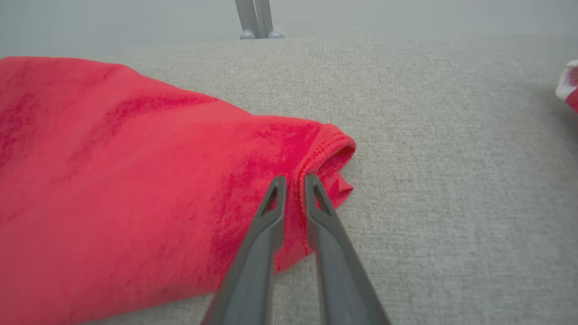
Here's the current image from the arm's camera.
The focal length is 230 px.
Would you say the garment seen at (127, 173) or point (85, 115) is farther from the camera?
point (85, 115)
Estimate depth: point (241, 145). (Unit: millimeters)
approximately 138 mm
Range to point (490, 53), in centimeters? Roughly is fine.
approximately 21 cm
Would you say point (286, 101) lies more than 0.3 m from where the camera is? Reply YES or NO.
NO
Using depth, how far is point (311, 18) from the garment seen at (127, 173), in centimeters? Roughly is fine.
approximately 51 cm
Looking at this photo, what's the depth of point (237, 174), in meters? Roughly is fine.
approximately 0.13 m
